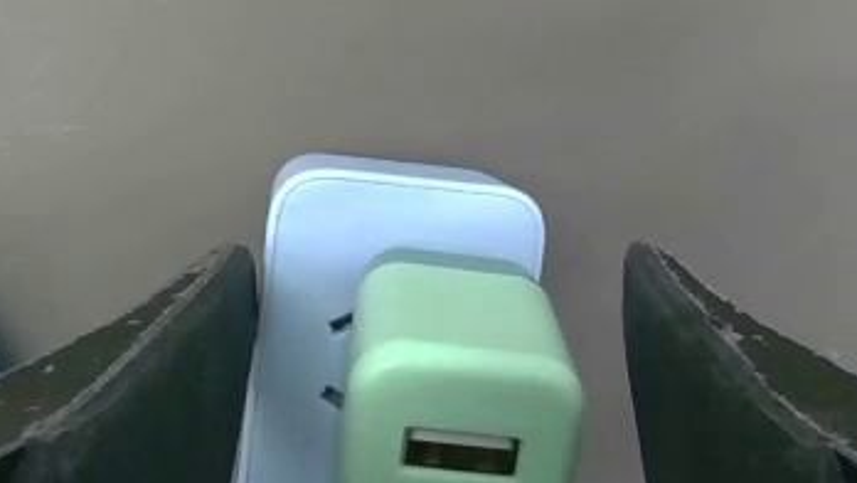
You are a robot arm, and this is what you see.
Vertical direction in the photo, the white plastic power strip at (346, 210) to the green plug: down.
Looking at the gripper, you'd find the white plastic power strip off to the left in this shot.
